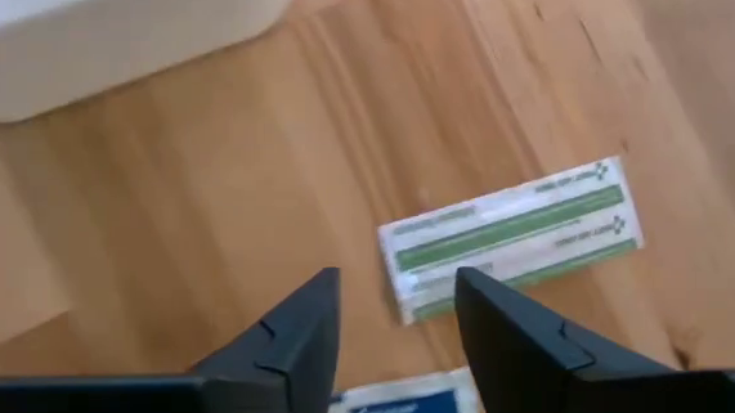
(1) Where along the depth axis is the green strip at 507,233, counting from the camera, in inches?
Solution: 5.7 inches
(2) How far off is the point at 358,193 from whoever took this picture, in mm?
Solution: 143 millimetres
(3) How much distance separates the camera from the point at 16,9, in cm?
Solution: 9.0 centimetres
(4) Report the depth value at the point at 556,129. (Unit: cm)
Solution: 14.9 centimetres
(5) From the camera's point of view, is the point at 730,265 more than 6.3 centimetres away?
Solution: yes
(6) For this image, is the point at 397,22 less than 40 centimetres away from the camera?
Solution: yes
